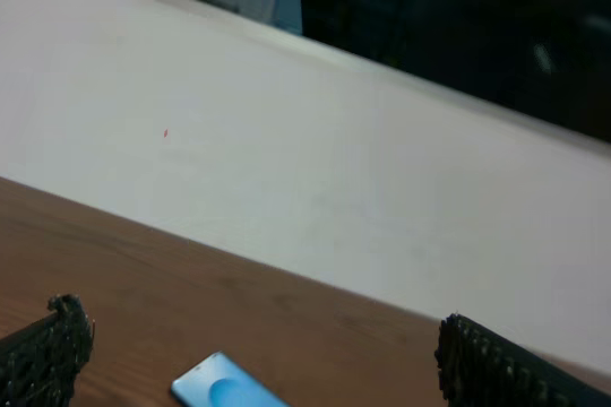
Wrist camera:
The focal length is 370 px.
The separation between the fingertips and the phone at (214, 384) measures 11.7 inches.
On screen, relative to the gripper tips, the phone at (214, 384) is lower.
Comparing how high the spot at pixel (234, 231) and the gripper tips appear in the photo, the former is higher.
